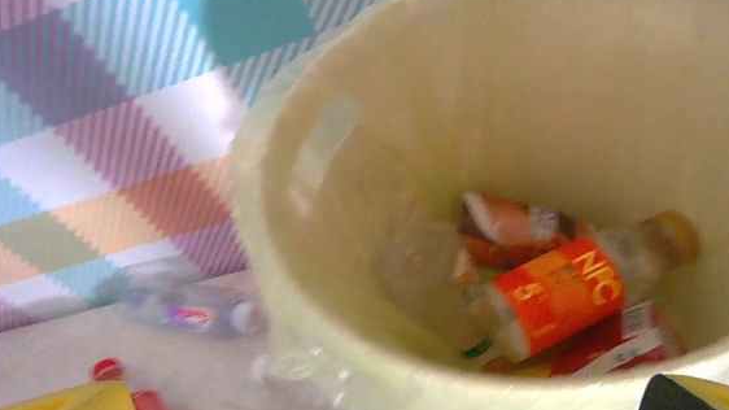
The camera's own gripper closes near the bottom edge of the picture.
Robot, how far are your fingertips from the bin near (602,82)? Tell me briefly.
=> Straight-line range from the fingertips to the bin: 30.0 centimetres.
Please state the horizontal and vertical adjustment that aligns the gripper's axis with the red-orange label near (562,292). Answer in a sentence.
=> To center the red-orange label near (562,292) on the tool axis, the gripper moves 11.8 centimetres right and 12.3 centimetres down.
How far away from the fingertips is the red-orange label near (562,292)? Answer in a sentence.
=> The red-orange label near (562,292) is located 27.1 centimetres from the end effector's fingertips.
